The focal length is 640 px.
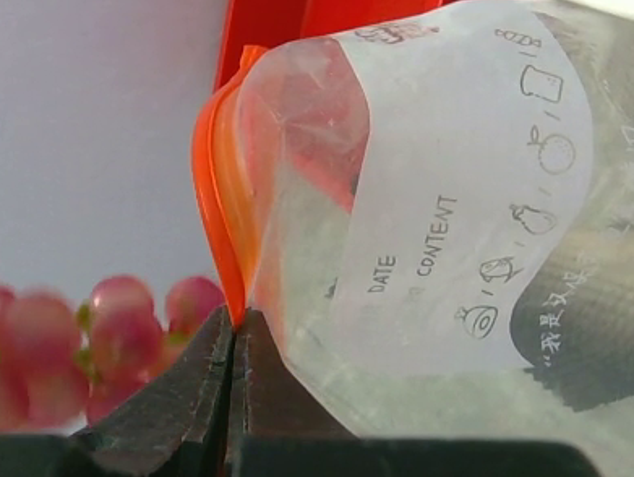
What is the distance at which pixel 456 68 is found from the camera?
18.8cm

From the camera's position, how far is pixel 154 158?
651mm

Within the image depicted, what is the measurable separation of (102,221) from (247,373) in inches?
23.42

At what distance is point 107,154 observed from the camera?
2.052ft

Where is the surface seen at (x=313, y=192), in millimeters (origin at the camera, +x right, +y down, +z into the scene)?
(-1, -12, 167)

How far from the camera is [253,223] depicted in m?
0.14

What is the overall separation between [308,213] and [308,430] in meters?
0.09

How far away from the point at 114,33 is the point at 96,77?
4.4 cm

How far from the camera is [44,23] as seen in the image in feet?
1.79

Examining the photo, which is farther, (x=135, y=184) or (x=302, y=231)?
(x=135, y=184)

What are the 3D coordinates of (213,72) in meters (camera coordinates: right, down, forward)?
(-0.106, -0.169, 0.640)

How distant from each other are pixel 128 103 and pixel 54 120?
73 mm

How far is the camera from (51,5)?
1.785ft

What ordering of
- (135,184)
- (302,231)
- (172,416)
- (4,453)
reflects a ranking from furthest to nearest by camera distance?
(135,184), (302,231), (172,416), (4,453)

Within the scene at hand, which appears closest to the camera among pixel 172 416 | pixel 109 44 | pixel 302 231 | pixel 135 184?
pixel 172 416

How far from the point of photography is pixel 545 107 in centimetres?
19.4

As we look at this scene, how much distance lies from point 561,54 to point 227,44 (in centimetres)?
43.5

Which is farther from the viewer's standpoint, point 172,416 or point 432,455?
point 172,416

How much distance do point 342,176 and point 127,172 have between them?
51.6cm

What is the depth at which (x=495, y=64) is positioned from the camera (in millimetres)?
192

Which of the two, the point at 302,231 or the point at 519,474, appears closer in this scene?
the point at 519,474

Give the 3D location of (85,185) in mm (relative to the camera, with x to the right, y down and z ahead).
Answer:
(-235, -54, 628)

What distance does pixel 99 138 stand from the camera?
2.018ft
